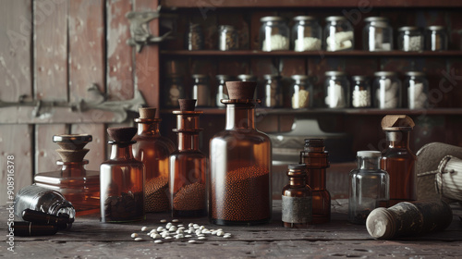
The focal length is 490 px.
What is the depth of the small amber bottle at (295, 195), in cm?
92.5
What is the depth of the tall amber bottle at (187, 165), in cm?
105.1
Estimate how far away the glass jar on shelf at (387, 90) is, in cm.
248.4
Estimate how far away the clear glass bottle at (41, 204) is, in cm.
95.4
